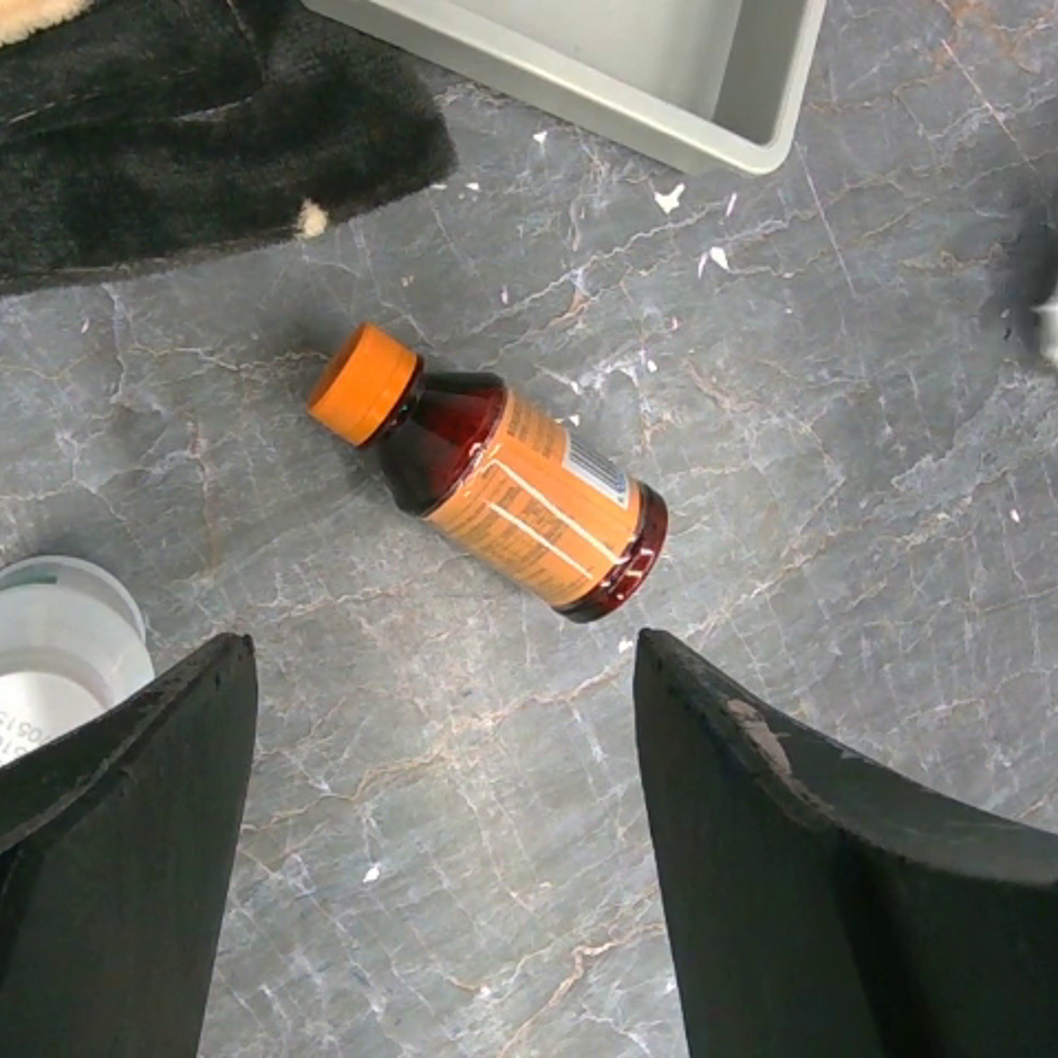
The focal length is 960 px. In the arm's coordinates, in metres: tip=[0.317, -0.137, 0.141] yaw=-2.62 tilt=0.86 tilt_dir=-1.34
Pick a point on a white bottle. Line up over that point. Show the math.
White bottle: pixel (38, 660)
Spot straight below the gripper: (305, 568)
Gap right in the picture ~ -0.063 m
Gap up in the picture ~ -0.004 m
Picture right, in the arm's axes = (cos(yaw), sin(yaw)) = (cos(-2.62), sin(-2.62)) = (-0.867, -0.498)
Picture up, in the arm's axes = (-sin(yaw), cos(yaw)) = (0.498, -0.867)
Move = gap right * picture right + gap up * picture up = -0.063 * (-0.867, -0.498) + (-0.004) * (0.498, -0.867) = (0.053, 0.035) m
Target = tip + move = (0.317, -0.137) + (0.053, 0.035) = (0.370, -0.102) m
Distance to move = sqrt(0.053**2 + 0.035**2) = 0.064 m
Lined up before moving (within 0.02 m)? 0.064 >= 0.02, so no
